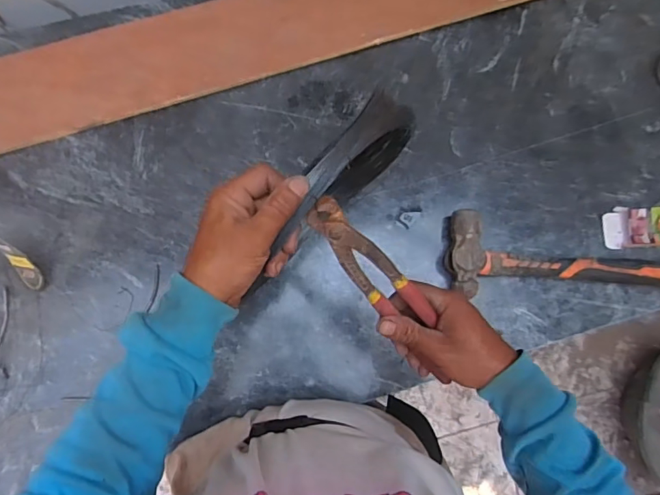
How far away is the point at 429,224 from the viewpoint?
2.285ft

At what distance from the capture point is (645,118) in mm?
753

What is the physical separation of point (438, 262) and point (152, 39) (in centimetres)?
49.7

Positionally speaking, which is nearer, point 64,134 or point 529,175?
point 64,134

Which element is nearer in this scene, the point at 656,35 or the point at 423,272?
the point at 423,272

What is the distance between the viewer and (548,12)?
761mm

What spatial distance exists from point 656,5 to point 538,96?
22.4 cm

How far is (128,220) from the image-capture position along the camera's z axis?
64.9 cm

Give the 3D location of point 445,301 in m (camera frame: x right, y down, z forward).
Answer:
(0.099, 0.048, 0.430)

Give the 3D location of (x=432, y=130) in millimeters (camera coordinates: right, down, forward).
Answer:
(142, -163, 716)

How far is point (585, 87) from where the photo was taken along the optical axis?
2.451ft

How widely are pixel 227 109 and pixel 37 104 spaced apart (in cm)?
24.8

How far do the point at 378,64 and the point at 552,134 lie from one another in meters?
0.266

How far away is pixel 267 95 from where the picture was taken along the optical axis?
698mm

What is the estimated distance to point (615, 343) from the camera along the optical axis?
1500mm

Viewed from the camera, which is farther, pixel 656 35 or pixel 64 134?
pixel 656 35

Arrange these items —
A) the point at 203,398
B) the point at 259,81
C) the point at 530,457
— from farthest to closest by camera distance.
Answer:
the point at 259,81
the point at 203,398
the point at 530,457

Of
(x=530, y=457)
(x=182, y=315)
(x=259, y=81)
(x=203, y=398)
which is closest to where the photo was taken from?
(x=182, y=315)

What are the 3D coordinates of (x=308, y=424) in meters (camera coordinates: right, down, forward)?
(-0.021, 0.168, 0.454)

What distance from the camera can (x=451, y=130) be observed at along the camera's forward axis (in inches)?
28.26

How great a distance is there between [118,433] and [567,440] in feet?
1.135

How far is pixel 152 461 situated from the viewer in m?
0.360

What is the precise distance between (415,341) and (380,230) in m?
0.282
